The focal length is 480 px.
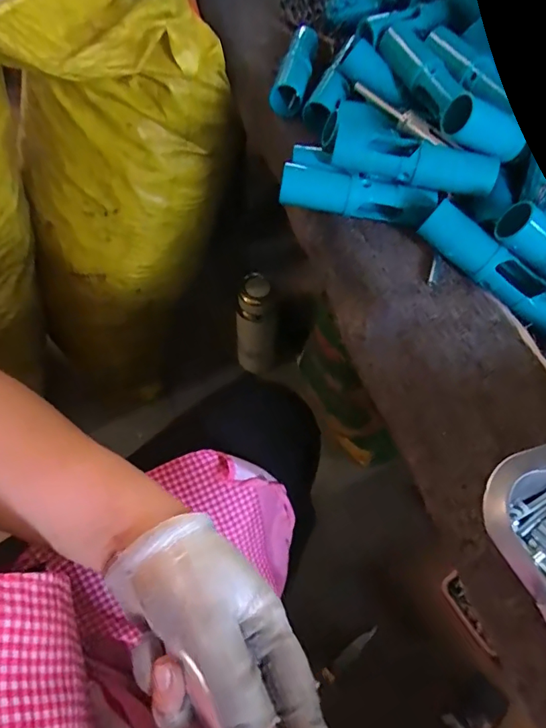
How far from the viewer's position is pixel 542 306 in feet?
1.092

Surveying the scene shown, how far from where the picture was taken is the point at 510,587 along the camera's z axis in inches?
10.58

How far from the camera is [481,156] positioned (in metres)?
0.348

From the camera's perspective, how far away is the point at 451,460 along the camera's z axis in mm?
306

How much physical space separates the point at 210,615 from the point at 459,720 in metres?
0.716

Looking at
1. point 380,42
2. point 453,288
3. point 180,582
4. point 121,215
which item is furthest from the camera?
point 121,215

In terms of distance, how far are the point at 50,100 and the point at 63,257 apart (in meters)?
0.241

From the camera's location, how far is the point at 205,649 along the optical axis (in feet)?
0.682

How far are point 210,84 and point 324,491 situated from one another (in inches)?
26.72

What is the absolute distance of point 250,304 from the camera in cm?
82.4

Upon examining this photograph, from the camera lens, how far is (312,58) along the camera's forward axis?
47.8 centimetres

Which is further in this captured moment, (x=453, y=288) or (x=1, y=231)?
(x=1, y=231)

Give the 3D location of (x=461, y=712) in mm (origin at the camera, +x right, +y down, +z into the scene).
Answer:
(281, 520, 715)

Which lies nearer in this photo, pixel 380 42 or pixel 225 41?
pixel 380 42

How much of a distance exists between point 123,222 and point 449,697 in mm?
828

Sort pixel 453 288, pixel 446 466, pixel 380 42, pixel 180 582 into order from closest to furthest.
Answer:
pixel 180 582, pixel 446 466, pixel 453 288, pixel 380 42

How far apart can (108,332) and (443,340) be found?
637 millimetres

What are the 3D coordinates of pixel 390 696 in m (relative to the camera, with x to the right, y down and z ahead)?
(0.172, 0.486, 0.701)

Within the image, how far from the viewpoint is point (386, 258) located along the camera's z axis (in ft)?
1.174

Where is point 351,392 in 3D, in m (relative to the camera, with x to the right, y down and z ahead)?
(0.114, 0.041, 0.697)

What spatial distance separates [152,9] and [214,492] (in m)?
0.465

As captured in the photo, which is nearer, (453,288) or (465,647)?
(453,288)

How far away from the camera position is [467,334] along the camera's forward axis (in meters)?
0.327
